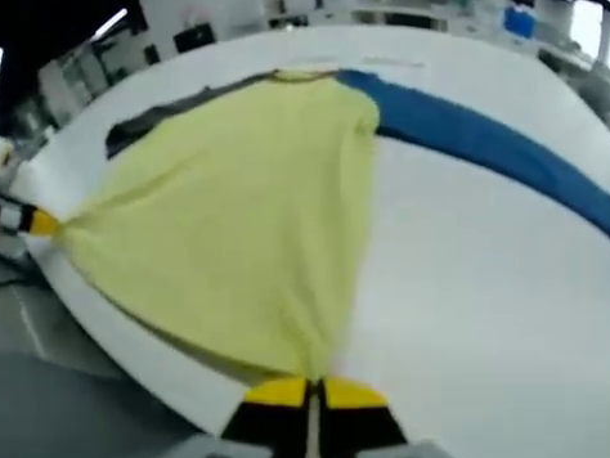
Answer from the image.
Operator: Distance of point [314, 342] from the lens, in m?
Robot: 0.125m
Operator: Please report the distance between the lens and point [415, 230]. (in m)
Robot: 0.170m
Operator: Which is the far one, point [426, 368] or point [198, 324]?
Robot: Point [198, 324]
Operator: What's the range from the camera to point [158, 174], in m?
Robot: 0.269m
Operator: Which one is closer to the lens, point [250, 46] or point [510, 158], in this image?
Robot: Point [510, 158]
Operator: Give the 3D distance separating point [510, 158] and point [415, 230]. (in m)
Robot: 0.152m
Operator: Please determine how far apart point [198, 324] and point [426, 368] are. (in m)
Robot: 0.130m
